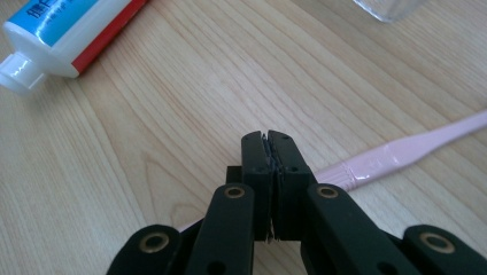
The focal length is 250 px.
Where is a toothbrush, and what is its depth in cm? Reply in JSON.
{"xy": [352, 173], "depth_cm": 11.0}
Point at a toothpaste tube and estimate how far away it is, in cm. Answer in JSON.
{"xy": [60, 31], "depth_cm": 12.5}
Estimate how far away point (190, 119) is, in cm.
13.0
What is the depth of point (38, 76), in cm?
13.1
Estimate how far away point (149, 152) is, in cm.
12.6
